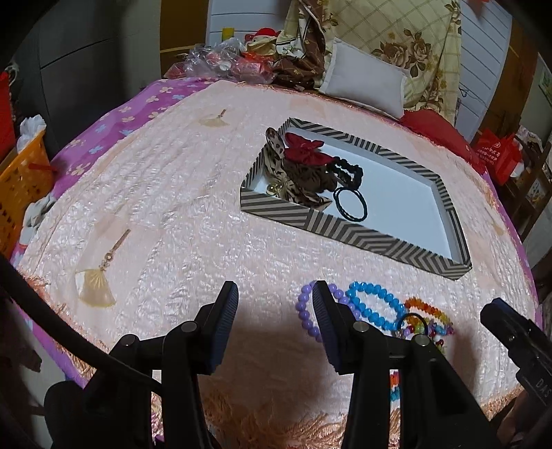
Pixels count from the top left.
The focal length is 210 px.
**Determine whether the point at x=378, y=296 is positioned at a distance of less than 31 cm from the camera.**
yep

